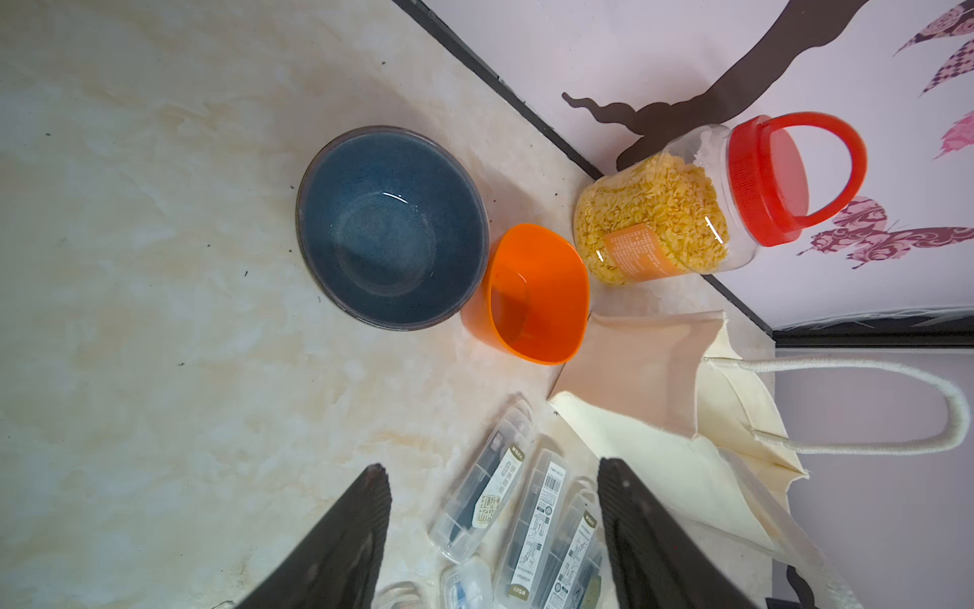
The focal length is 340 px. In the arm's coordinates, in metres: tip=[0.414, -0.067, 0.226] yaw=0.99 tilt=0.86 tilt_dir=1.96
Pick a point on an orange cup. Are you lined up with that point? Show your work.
Orange cup: at (526, 254)
Where the gripper would land if lowered vertically: (346, 411)
Offset right in the picture ≈ 0.148 m
Offset up in the picture ≈ 0.134 m
Picture right, in the arm's axes = (cos(yaw), sin(yaw)) = (cos(0.99), sin(0.99)) = (0.549, 0.836)
Picture up, in the arm's axes = (-sin(yaw), cos(yaw)) = (-0.836, 0.549)
Move = offset right × picture right + offset up × picture up = 0.148 × (0.549, 0.836) + 0.134 × (-0.836, 0.549) = (-0.031, 0.197) m
Target = tip + move = (0.414, -0.067) + (-0.031, 0.197) = (0.383, 0.130) m
Length of the move = √((-0.031)² + 0.197²) = 0.199 m
Lined up (within 0.02 m)? 0.199 ≥ 0.02, so no
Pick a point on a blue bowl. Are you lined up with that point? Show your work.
Blue bowl: at (337, 210)
Where the gripper would land if lowered vertically: (346, 411)
Offset right in the picture ≈ -0.021 m
Offset up in the picture ≈ 0.144 m
Picture right, in the arm's axes = (cos(yaw), sin(yaw)) = (cos(0.99), sin(0.99)) = (0.549, 0.836)
Picture up, in the arm's axes = (-sin(yaw), cos(yaw)) = (-0.836, 0.549)
Move = offset right × picture right + offset up × picture up = -0.021 × (0.549, 0.836) + 0.144 × (-0.836, 0.549) = (-0.132, 0.061) m
Target = tip + move = (0.414, -0.067) + (-0.132, 0.061) = (0.282, -0.006) m
Length of the move = √((-0.132)² + 0.061²) = 0.145 m
Lined up (within 0.02 m)? 0.145 ≥ 0.02, so no
